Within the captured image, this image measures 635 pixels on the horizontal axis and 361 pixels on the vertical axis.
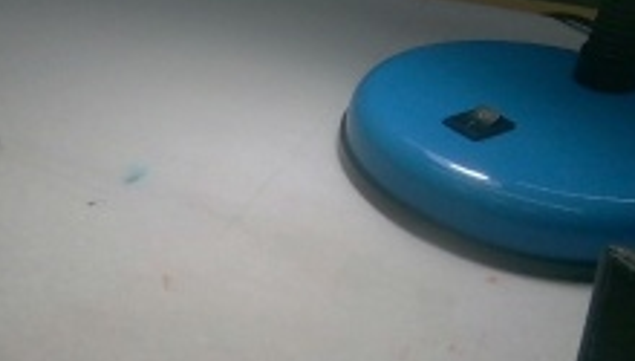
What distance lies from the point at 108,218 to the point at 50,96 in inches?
3.99

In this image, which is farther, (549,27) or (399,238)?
(549,27)

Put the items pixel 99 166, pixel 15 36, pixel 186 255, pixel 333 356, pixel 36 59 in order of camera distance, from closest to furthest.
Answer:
pixel 333 356 < pixel 186 255 < pixel 99 166 < pixel 36 59 < pixel 15 36

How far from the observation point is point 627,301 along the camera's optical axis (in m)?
0.08

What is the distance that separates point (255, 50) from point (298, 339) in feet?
0.68

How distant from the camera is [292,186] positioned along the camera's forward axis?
0.24 metres

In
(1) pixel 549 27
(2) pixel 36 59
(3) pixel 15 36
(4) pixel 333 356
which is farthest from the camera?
(1) pixel 549 27

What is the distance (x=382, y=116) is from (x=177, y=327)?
4.46 inches

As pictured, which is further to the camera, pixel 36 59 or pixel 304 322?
pixel 36 59

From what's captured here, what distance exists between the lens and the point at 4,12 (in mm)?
363

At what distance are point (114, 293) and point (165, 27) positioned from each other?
22.2 centimetres

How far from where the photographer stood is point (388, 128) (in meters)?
0.23

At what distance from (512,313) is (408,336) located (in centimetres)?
3.4

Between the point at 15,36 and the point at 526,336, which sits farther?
the point at 15,36

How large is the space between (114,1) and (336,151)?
0.707 feet

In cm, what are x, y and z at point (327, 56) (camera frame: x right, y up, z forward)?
(0.4, 6.5, 34.4)

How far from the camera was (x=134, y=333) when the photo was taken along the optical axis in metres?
0.17

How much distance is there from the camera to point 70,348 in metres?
0.16

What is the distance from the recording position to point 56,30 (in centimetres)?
34.7

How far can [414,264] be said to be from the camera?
208 mm

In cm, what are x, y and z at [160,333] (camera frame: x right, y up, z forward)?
(-4.4, -4.3, 16.9)

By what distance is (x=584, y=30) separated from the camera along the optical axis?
1.310 ft

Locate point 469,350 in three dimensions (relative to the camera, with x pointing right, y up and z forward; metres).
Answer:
(0.041, -0.047, 0.178)
